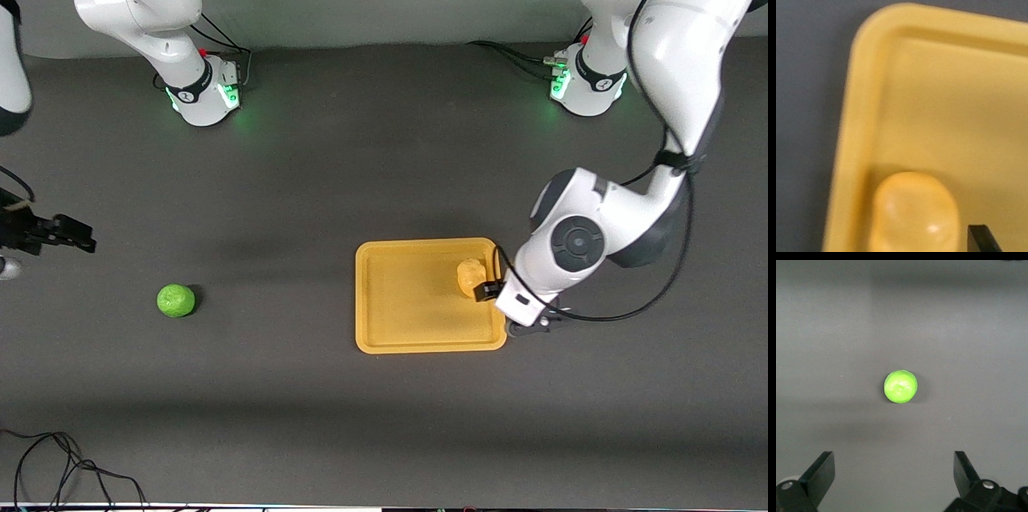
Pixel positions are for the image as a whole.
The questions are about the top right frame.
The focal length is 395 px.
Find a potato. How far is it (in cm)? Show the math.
Location: (912, 232)
Opposite edges: (869, 228), (960, 237)
Apparent size = sqrt((960 - 869)^2 + (237 - 228)^2) = 91 px
Actual size: about 6.6 cm
Depth = focal length * actual size / apparent size = 395 * 6.6 / 91 = 28.6 cm
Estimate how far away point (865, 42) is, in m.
0.265
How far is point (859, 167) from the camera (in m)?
0.292
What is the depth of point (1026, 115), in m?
0.303
